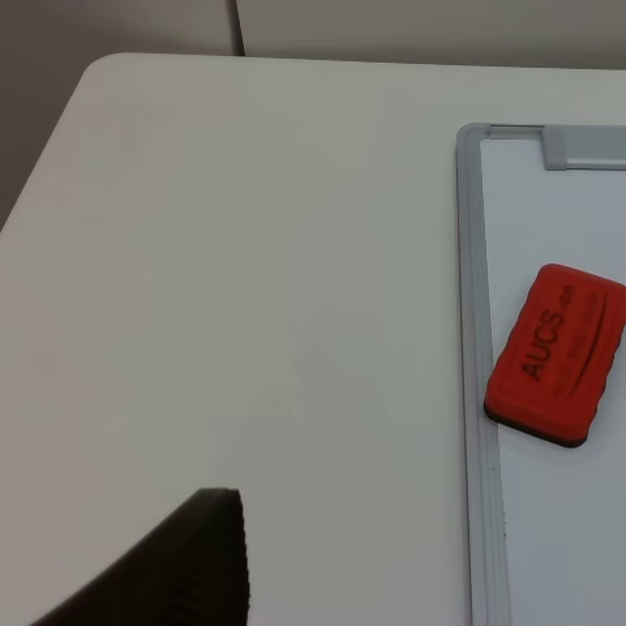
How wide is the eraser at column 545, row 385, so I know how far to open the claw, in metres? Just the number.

0.056

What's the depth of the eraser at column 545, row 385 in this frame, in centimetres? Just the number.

42.3

